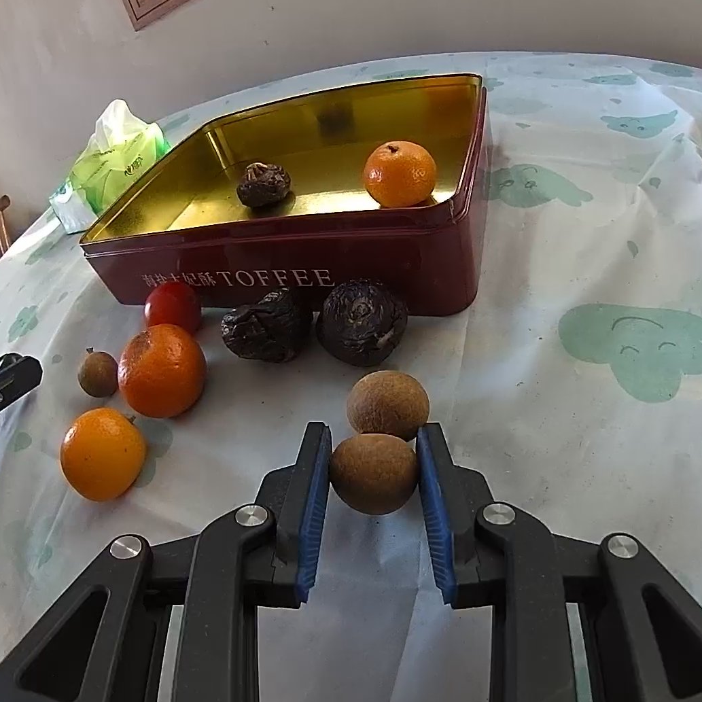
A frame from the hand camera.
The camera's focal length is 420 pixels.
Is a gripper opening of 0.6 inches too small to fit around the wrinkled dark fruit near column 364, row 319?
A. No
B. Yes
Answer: B
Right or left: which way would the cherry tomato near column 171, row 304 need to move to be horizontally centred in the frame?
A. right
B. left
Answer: A
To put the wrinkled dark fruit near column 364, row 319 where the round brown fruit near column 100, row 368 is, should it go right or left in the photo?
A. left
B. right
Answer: A
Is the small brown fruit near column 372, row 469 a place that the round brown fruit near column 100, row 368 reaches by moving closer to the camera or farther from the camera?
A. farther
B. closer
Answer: B
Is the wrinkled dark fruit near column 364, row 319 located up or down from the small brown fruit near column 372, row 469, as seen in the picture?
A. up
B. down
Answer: A
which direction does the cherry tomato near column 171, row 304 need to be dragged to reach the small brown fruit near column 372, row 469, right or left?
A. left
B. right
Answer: B
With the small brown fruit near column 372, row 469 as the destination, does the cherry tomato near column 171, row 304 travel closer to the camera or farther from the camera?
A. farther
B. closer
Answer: B
